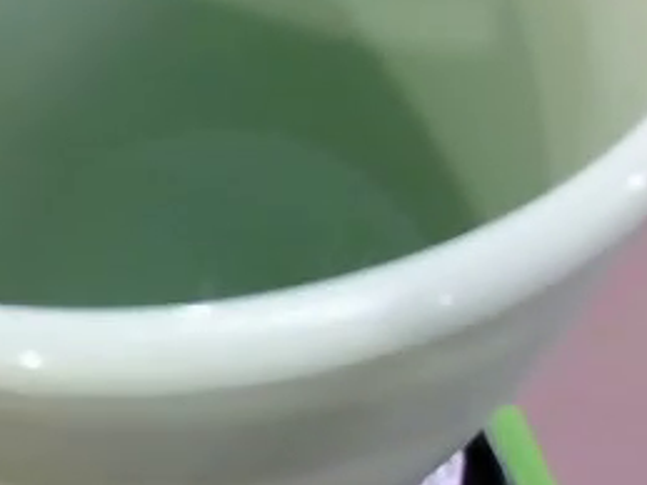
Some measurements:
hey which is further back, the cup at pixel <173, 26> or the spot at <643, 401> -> the spot at <643, 401>
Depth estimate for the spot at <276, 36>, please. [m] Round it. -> roughly 0.13m
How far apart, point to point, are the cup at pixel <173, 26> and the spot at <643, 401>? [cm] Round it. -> roughly 14cm
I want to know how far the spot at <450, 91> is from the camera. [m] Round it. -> roughly 0.12m
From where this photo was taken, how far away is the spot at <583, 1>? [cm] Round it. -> roughly 9cm
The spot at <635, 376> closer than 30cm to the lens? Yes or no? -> yes
